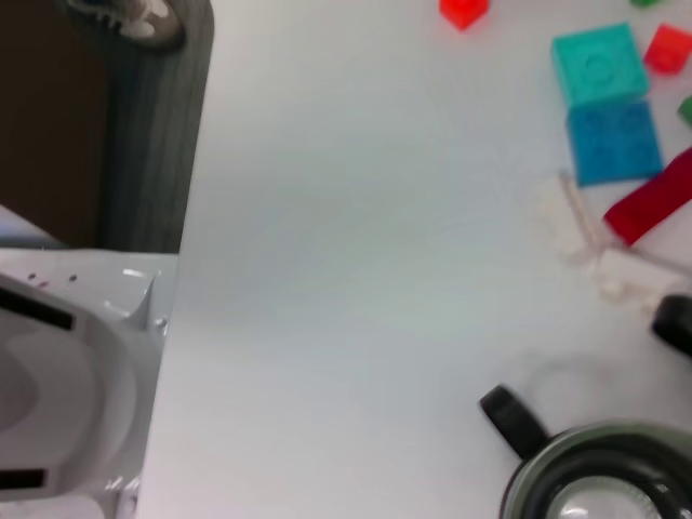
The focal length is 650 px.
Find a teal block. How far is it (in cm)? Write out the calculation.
Position in the image: (599, 67)
Endpoints: (558, 75), (640, 59)
Apparent size = sqrt((640 - 558)^2 + (75 - 59)^2) = 84 px
True size: about 3.3 cm
Distance = focal length * true size / apparent size = 650 * 3.3 / 84 = 25.5 cm
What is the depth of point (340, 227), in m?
0.28
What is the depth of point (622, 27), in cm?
27.3
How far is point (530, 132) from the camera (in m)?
0.28
